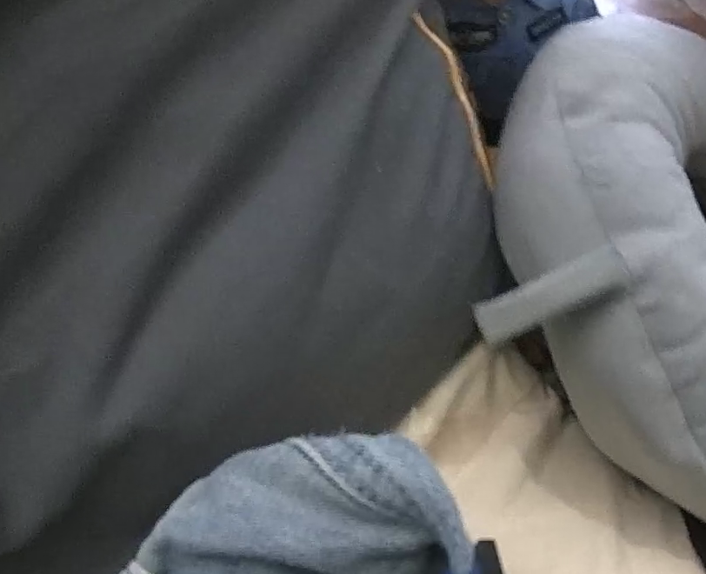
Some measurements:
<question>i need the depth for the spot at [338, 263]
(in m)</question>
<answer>0.213 meters.</answer>
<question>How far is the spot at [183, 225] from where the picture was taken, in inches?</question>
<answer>7.4 inches.</answer>
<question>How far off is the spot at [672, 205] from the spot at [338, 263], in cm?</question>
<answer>12.3 centimeters.</answer>
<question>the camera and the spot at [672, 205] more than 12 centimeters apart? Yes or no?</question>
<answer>Yes.</answer>
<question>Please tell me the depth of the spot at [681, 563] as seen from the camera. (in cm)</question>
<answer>24.3 centimeters.</answer>
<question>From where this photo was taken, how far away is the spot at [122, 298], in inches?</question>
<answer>7.4 inches.</answer>
